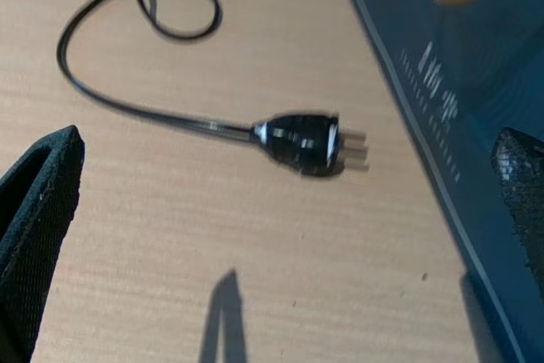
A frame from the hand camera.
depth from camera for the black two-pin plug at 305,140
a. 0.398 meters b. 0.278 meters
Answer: b.
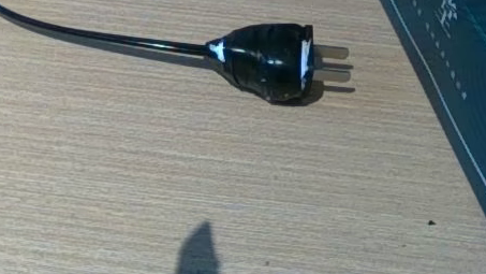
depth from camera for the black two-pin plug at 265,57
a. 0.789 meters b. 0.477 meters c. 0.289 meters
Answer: c.
